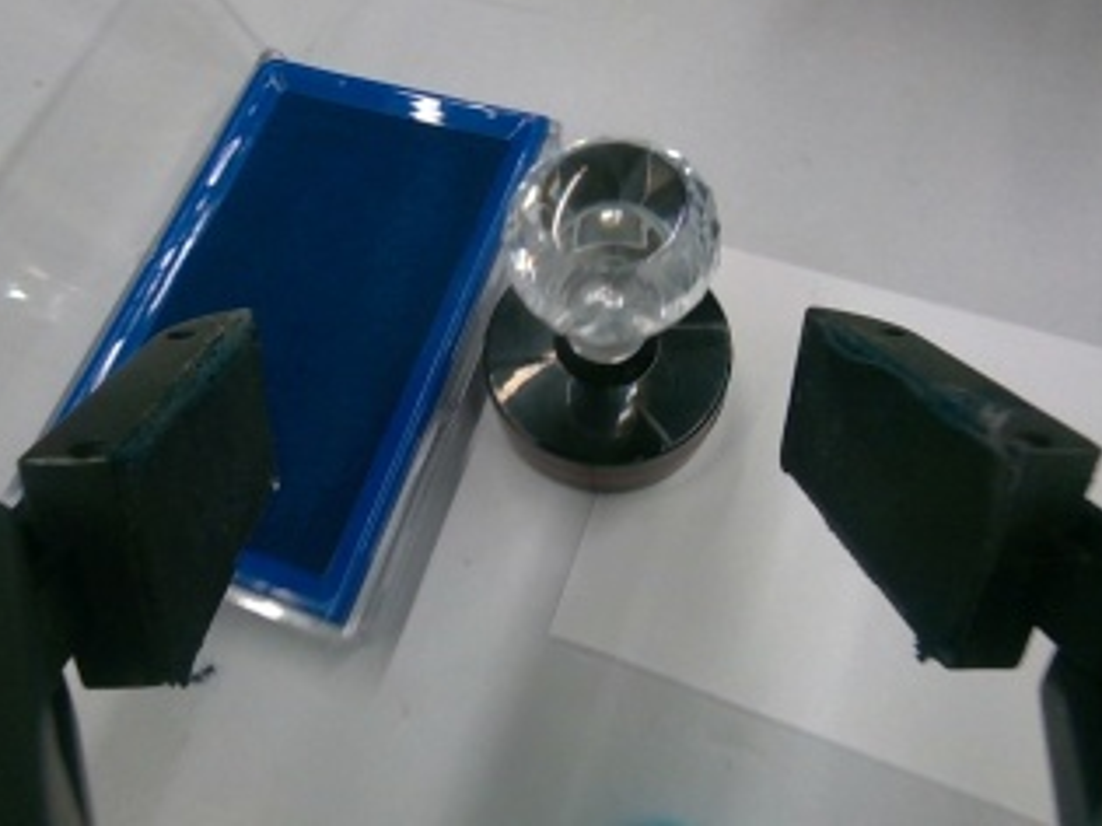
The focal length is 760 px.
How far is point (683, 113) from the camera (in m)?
0.208
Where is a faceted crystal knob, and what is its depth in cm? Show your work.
Pixel: (610, 229)
Edges: (525, 305), (696, 177)
Size in pixels = √((696 − 525)² + (305 − 177)²) = 214 px
Actual size ≈ 3.4 cm
Distance = focal length × actual size / size in pixels = 760 × 3.4 / 214 = 12.1 cm
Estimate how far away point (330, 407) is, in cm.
17.1
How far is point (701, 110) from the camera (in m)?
0.208
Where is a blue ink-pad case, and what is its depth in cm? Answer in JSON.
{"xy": [334, 229], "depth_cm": 18.8}
